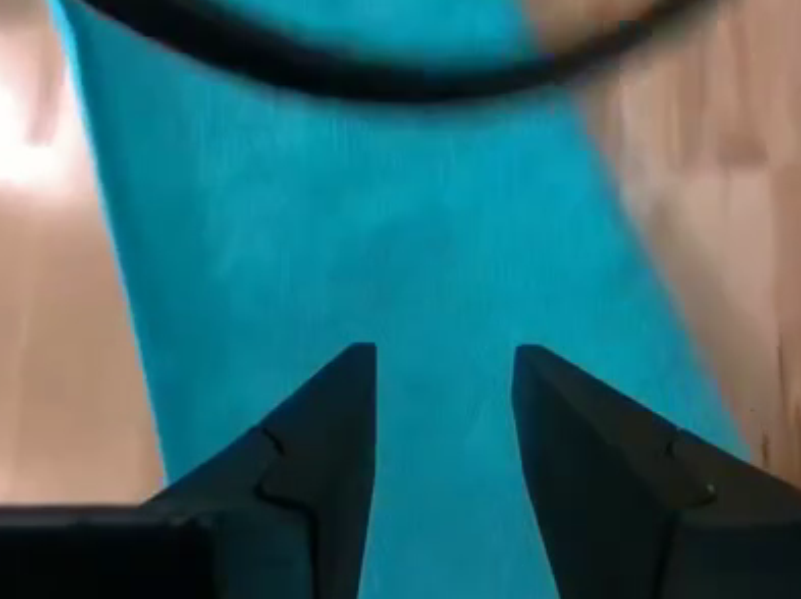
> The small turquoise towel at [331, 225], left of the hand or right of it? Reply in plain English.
To center on the small turquoise towel at [331, 225], the arm must translate left.
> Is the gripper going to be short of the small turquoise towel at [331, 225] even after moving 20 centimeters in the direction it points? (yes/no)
No.
